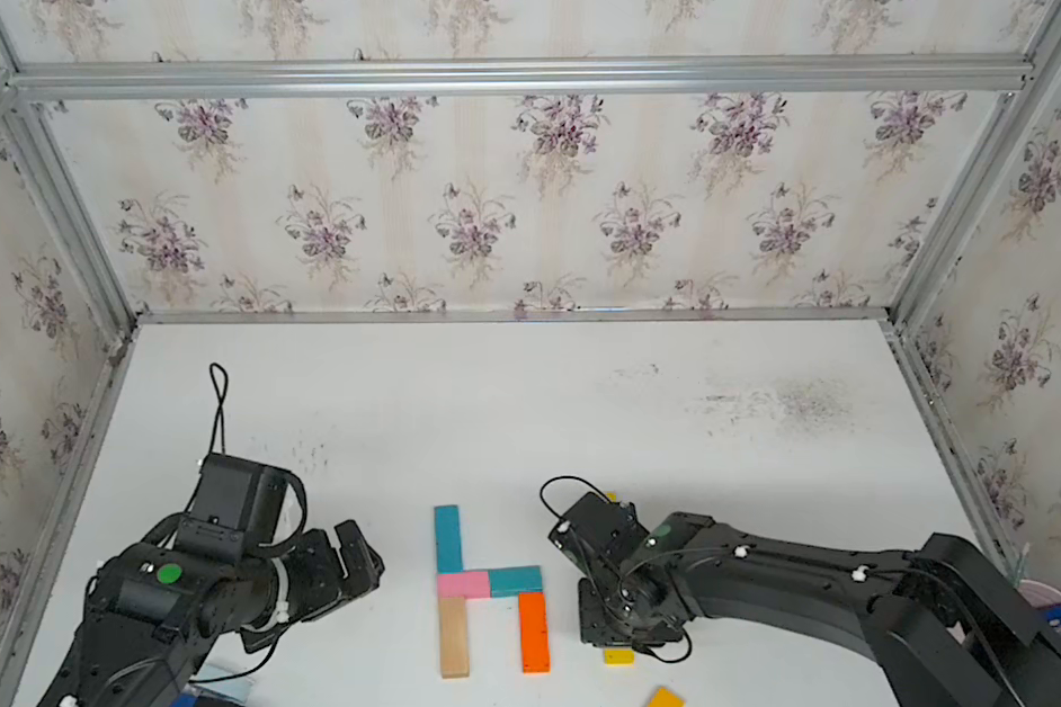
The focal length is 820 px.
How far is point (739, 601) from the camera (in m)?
0.604
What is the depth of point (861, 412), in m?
1.126
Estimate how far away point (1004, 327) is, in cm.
106.9
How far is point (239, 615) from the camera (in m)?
0.573
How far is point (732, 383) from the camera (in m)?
1.150
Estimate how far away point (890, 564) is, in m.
0.523
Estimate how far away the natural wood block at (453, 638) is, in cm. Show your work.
Edges: (453, 596), (453, 679)
Actual span ≈ 9.1 cm
Span in the image = 679 - 596 = 83 px
Depth = focal length * actual span / span in the image = 820 * 9.1 / 83 = 89.9 cm
